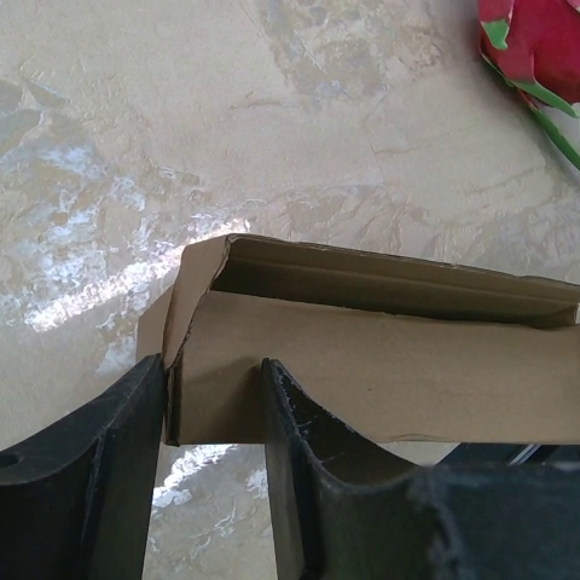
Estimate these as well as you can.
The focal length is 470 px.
If the gripper must move toward the dragon fruit at (551,47), should it shift left or right in this view? Answer: Right.
If you pull the box at (415,349) toward the centre of the photo, on which side of it are you, left or right? Answer: Left.
For someone facing the lens head-on, which arm, left or right, would have to reach across their body to touch the box at (415,349)? Answer: Right.
Which side of the dragon fruit at (551,47) is its far side from the gripper, right or left, as the camera sees it? Answer: Right.
